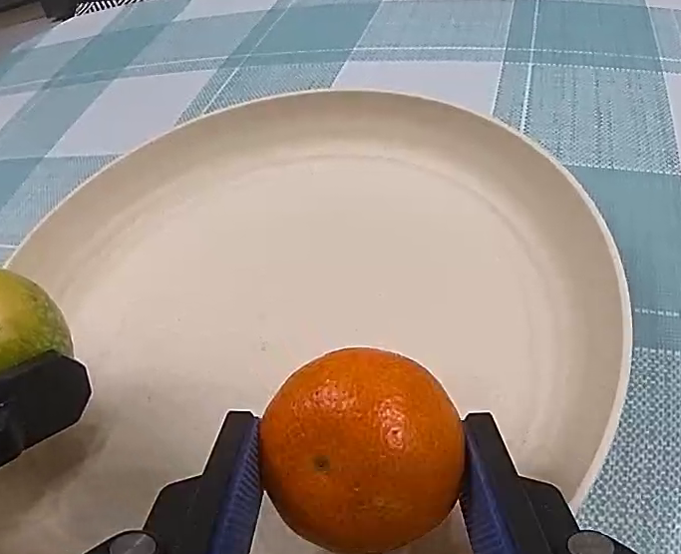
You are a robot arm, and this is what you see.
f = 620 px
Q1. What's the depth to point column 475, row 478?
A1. Around 10.2 centimeters.

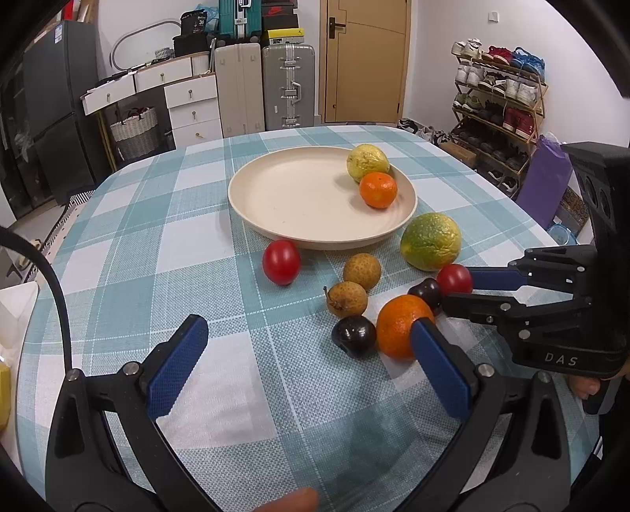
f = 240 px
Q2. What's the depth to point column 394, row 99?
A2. Around 246.4 centimeters.

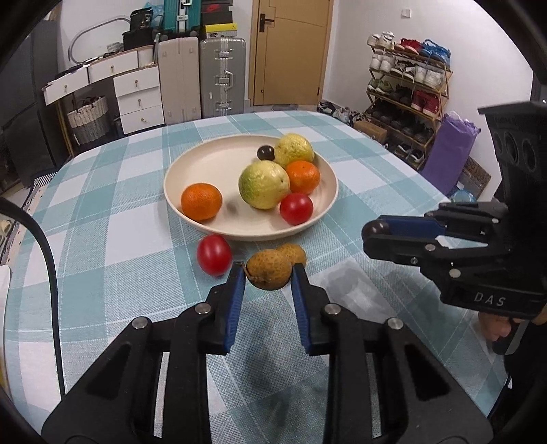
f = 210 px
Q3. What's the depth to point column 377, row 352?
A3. Around 6.2 centimeters.

